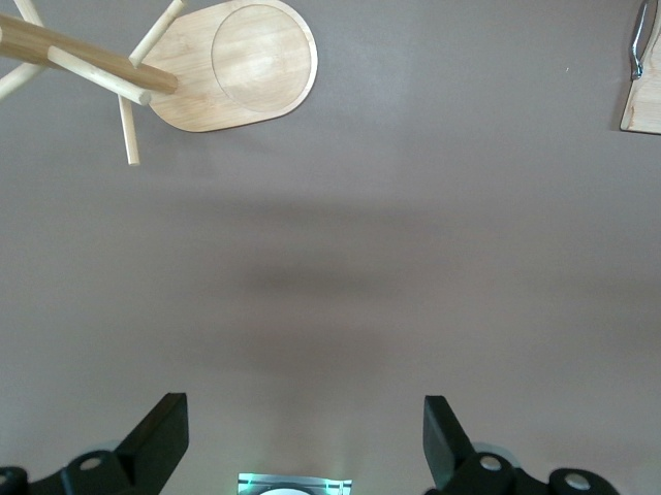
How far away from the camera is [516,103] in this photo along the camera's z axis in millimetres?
510

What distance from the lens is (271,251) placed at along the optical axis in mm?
563

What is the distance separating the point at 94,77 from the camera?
258mm

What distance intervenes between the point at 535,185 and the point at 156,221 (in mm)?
520

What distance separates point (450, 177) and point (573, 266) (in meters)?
0.231

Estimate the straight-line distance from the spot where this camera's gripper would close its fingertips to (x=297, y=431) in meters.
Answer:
0.549

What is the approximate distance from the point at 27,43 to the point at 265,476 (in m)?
0.685

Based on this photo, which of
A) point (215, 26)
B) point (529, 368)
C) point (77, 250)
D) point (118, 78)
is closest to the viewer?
point (118, 78)

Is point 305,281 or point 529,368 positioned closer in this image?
point 305,281

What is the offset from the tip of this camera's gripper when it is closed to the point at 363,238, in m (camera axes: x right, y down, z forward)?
(0.051, -0.080, 0.396)

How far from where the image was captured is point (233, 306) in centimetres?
58.7

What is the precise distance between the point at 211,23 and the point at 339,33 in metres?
0.152

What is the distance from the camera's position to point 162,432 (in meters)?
0.127

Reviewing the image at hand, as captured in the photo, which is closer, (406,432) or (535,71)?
(535,71)

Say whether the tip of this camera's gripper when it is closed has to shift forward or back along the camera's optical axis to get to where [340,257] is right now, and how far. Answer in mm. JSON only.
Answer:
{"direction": "forward", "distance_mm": 403}

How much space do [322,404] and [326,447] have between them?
8.6 cm

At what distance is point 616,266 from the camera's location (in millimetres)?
581

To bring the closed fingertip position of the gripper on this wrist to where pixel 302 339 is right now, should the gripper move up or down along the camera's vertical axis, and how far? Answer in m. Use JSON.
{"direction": "down", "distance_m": 0.071}

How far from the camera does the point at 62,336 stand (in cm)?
59.5

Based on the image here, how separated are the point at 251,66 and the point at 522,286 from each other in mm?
478

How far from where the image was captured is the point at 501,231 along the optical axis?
561mm

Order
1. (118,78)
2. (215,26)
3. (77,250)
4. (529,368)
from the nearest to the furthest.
1. (118,78)
2. (215,26)
3. (77,250)
4. (529,368)

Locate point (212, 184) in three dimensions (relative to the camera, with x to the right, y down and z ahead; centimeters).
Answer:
(-16.2, -9.0, 53.2)

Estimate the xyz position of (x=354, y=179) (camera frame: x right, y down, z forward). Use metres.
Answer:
(0.028, -0.096, 0.535)

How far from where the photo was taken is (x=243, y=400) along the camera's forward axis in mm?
637

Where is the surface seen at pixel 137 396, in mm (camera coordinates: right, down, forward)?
(-310, 230, 630)
